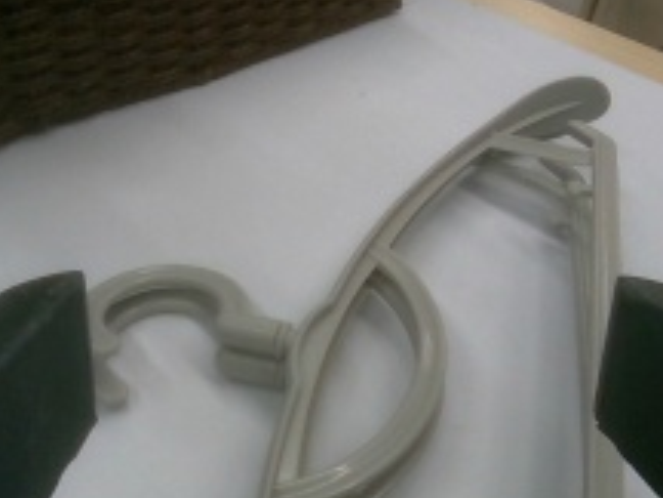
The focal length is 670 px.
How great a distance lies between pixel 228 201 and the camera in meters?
0.323

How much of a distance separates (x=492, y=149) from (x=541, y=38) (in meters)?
0.203

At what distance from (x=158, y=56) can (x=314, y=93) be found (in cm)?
9.5

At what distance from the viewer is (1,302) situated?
84 mm

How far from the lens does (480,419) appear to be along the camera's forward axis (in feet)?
0.790

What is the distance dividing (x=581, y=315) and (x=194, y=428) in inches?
6.12

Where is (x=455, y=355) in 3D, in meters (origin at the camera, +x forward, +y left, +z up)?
(0.262, -0.047, -0.041)

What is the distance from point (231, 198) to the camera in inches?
12.78

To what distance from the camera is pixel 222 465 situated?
21.8 cm

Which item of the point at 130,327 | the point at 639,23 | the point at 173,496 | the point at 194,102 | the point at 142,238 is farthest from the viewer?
the point at 639,23

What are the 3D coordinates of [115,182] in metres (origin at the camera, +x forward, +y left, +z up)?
(0.327, 0.108, 0.033)

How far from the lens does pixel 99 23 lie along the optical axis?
34.1 cm

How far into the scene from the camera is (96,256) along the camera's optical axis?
28.6 centimetres

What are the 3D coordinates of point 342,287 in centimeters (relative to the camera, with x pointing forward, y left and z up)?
(25.5, -0.3, -1.5)

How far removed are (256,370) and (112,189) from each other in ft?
0.455

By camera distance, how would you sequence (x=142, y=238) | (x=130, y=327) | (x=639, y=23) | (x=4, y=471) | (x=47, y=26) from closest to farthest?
(x=4, y=471) → (x=130, y=327) → (x=142, y=238) → (x=47, y=26) → (x=639, y=23)

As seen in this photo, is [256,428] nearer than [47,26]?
Yes

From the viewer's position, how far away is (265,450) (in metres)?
0.224

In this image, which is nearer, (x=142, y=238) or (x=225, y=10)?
(x=142, y=238)

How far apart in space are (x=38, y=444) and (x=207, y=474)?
14.5cm

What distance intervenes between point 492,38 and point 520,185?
0.182 metres

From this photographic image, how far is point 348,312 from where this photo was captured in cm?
25.7

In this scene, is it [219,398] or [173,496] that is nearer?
[173,496]
